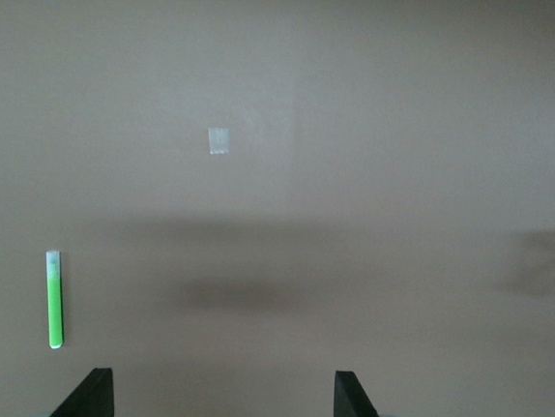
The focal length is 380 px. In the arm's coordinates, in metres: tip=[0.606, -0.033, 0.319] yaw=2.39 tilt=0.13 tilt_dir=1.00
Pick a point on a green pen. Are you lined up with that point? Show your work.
Green pen: pixel (53, 255)
Where the gripper would land: (233, 229)
Error right in the picture: about -0.232 m
Error up in the picture: about -0.027 m
Picture right, in the arm's axes = (cos(yaw), sin(yaw)) = (cos(2.39), sin(2.39)) = (-0.731, 0.683)
Picture up, in the arm's axes = (-sin(yaw), cos(yaw)) = (-0.683, -0.731)
Move = error right * picture right + error up * picture up = -0.232 * (-0.731, 0.683) + (-0.027) * (-0.683, -0.731) = (0.188, -0.139) m
Target = tip + move = (0.606, -0.033) + (0.188, -0.139) = (0.794, -0.172) m
Distance to move = sqrt(0.188^2 + (-0.139)^2) = 0.234 m
Lined up (within 0.02 m)? 0.234 >= 0.02, so no
